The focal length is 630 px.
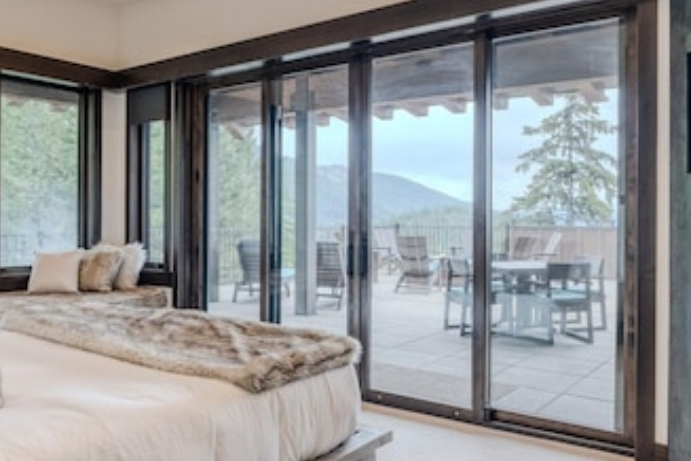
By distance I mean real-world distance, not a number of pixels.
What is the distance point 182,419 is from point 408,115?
283 cm

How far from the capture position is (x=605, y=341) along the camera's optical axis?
357 centimetres

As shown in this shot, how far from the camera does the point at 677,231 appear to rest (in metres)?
3.19

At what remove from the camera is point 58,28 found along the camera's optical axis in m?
5.49

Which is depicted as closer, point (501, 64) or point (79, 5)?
point (501, 64)

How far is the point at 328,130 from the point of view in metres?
4.65

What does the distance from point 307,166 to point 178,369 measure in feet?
8.72

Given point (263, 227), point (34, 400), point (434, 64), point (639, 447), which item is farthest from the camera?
point (263, 227)

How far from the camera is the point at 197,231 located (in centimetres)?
549

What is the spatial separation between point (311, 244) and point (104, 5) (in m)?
3.16

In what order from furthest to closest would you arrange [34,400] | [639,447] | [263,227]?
[263,227], [639,447], [34,400]

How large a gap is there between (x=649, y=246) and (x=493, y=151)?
3.41ft

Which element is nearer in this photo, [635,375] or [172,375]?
[172,375]

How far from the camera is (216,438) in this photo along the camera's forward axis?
2.05 meters

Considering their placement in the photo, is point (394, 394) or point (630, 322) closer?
point (630, 322)

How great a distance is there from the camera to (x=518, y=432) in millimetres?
3754

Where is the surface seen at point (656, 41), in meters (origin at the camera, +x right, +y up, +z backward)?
(1.58, 0.97, -3.25)

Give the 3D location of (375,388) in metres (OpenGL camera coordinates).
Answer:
(0.20, -1.08, -4.43)

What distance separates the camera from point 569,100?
363 cm

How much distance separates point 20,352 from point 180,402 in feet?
3.82

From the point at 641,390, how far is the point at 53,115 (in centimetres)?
508

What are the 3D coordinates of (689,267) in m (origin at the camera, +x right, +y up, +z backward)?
(1.66, -0.17, -3.11)

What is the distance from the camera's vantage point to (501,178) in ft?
12.7
